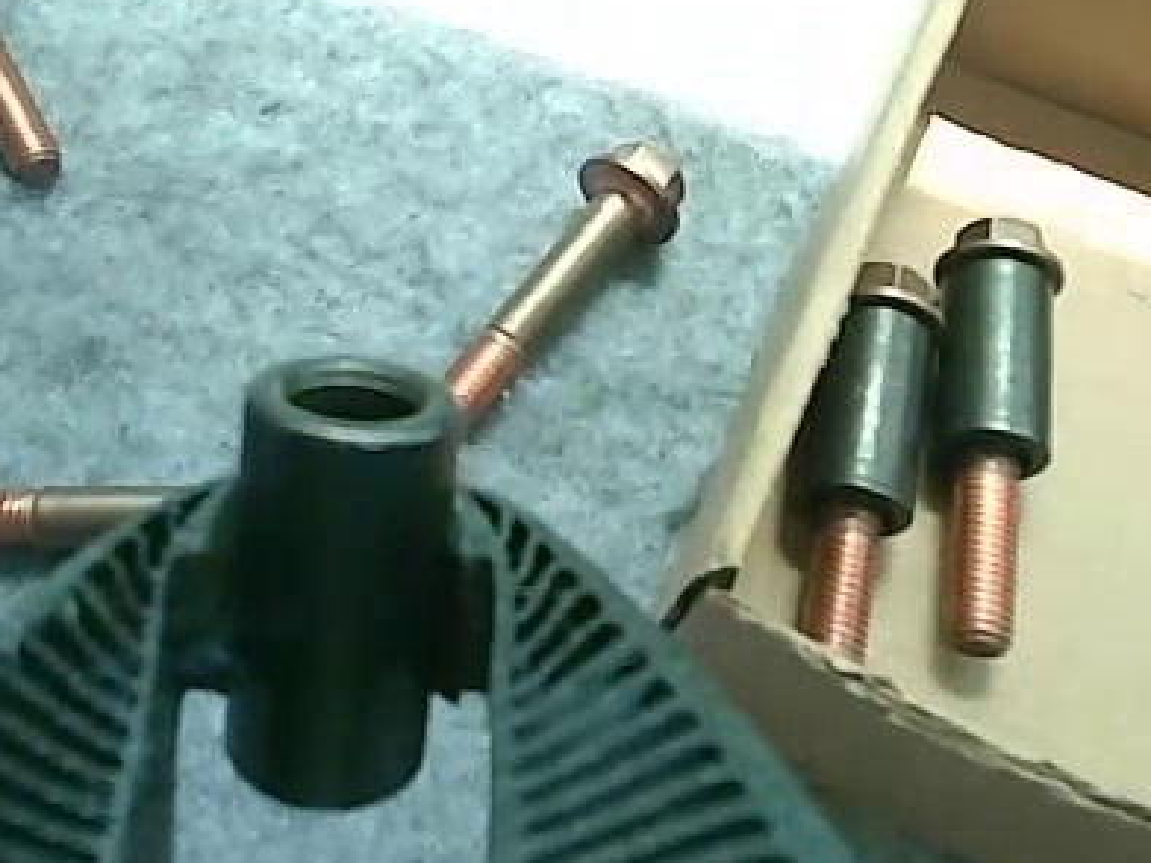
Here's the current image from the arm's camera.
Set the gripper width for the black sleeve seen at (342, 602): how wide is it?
22 millimeters
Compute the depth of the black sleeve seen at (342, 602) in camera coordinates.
114 millimeters
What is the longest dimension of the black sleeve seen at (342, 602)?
40 millimeters
